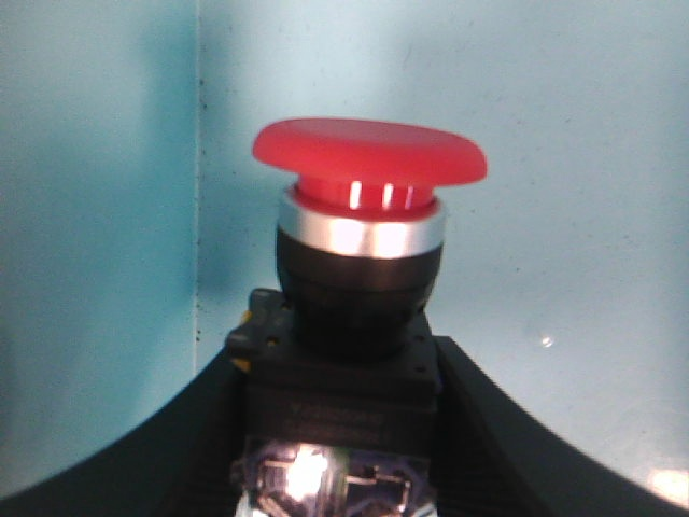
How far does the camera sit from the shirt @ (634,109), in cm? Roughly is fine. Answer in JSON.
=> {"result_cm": null}
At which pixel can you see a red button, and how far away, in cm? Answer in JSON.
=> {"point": [366, 204], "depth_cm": 9}
